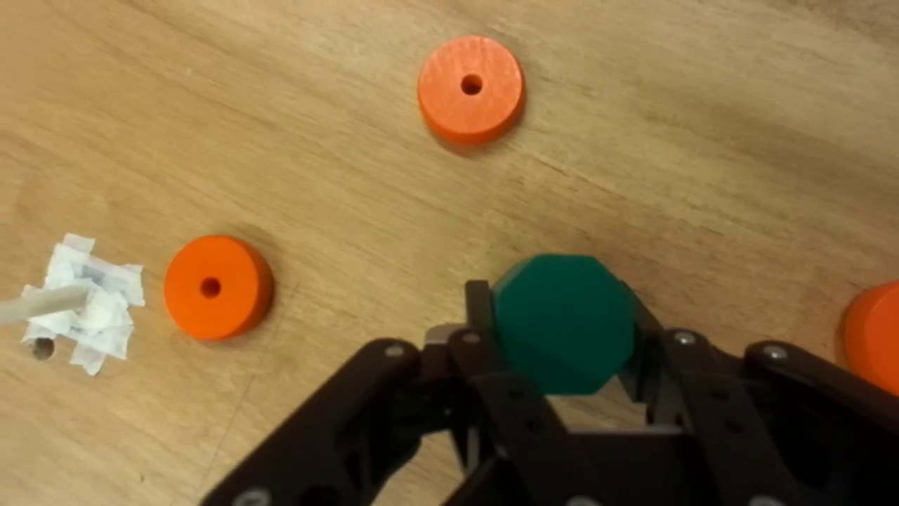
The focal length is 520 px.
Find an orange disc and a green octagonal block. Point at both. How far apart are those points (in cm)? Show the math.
Orange disc: at (232, 292), depth ≈ 17.6 cm
Green octagonal block: at (564, 329), depth ≈ 14.0 cm
Difference in the image plane ≈ 10.6 cm
Depth difference = 17.6 − 14.0 = 3.6 cm
Straight-line distance = √(difference in the image plane² + depth difference²) = √(10.6² + 3.6²) = 11.2 cm
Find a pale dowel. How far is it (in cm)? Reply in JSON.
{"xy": [43, 303], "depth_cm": 17.4}
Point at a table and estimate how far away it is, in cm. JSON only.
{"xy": [337, 154], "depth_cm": 18.8}
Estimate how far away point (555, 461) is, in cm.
7.8
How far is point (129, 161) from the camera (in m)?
0.196
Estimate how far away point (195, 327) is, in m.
0.176
